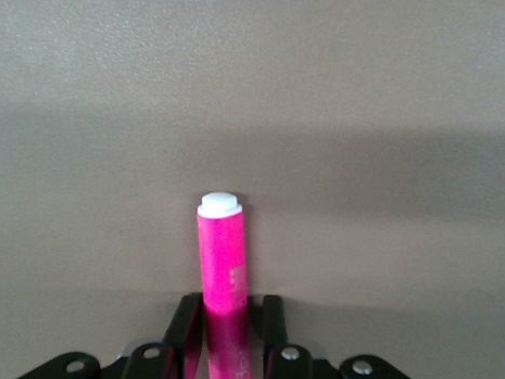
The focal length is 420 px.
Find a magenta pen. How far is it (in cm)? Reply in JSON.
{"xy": [219, 213], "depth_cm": 13.9}
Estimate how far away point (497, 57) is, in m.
0.135
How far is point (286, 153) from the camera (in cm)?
14.6
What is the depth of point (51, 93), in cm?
14.7
